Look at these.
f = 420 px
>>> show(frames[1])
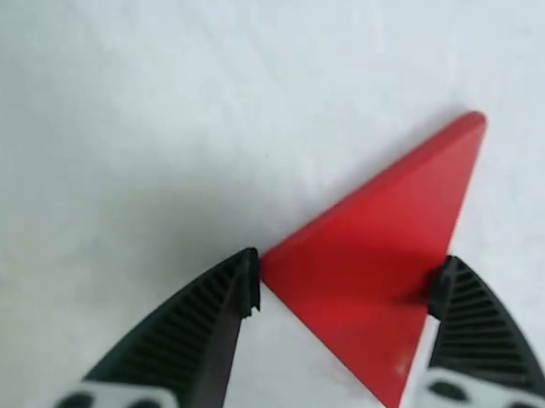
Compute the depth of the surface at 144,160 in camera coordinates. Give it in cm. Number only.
11.2
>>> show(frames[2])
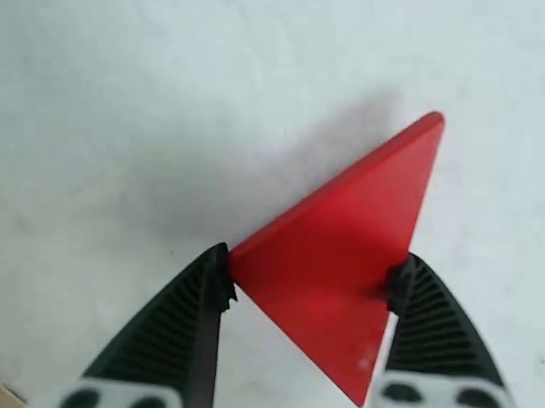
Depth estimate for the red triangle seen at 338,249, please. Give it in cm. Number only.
12.0
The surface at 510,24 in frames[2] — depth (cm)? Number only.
10.7
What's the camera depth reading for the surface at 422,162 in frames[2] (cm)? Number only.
10.8
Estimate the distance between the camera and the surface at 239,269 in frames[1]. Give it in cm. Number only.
11.3
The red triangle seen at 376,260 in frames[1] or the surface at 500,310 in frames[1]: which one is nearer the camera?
surface at 500,310 in frames[1]
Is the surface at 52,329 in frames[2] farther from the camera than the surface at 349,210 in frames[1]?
Yes
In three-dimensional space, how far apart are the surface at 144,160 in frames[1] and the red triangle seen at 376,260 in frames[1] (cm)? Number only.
6.8
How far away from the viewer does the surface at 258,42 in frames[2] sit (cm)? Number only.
11.2
